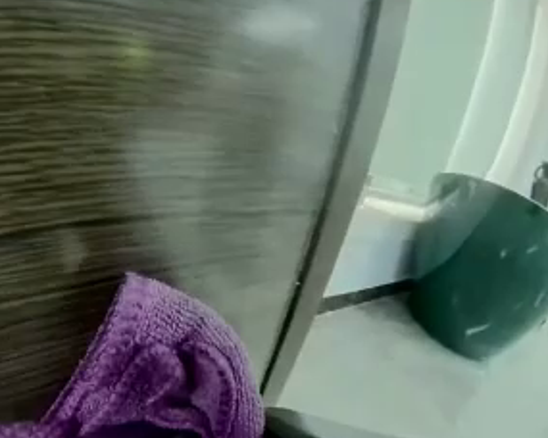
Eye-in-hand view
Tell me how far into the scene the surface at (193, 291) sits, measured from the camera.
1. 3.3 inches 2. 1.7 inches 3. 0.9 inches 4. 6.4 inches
1
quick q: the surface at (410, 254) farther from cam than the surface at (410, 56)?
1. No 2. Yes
2
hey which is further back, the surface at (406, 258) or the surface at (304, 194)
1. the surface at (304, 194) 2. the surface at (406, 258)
2
